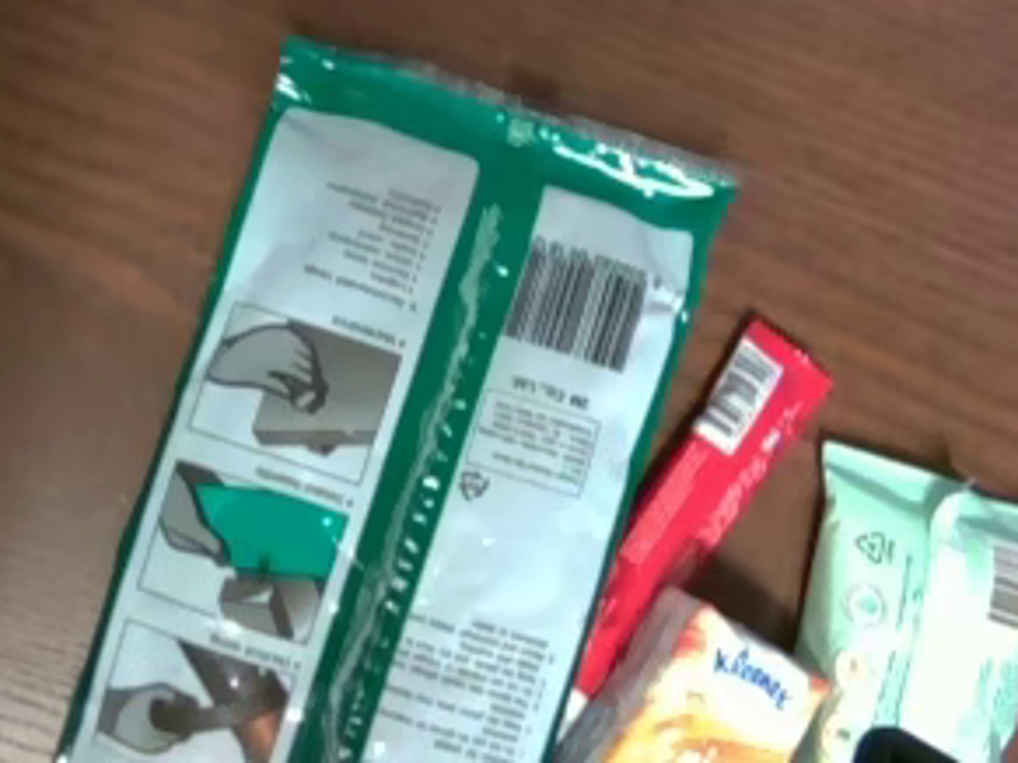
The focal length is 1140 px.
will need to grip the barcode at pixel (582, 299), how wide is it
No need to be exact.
0.03 m
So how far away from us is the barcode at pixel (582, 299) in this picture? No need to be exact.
0.33 m
